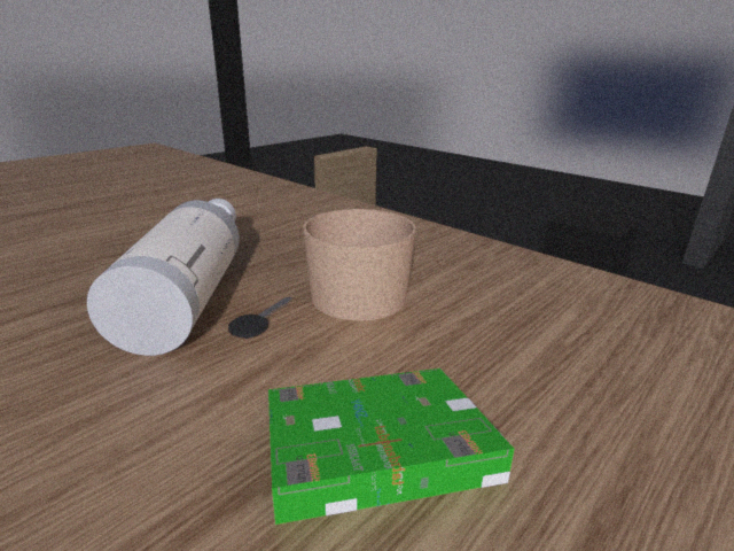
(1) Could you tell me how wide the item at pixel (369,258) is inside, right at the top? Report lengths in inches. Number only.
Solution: 3.0
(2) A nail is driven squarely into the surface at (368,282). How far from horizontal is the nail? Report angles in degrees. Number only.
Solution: 4
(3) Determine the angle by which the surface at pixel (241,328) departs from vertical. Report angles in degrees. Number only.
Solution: 86
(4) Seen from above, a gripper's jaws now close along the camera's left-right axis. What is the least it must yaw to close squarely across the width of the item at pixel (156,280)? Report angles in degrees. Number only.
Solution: 2
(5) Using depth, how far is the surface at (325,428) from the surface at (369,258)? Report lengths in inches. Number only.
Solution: 4.8
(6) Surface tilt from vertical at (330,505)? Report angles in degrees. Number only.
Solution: 0
